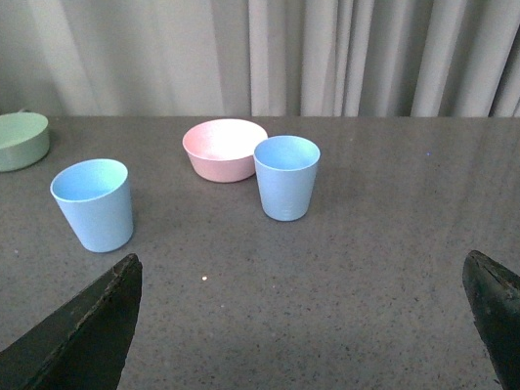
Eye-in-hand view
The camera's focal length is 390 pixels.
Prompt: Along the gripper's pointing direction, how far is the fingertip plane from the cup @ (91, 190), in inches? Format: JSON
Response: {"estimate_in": 11.6}

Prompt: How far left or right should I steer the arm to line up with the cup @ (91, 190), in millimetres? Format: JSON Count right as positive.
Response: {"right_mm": -209}

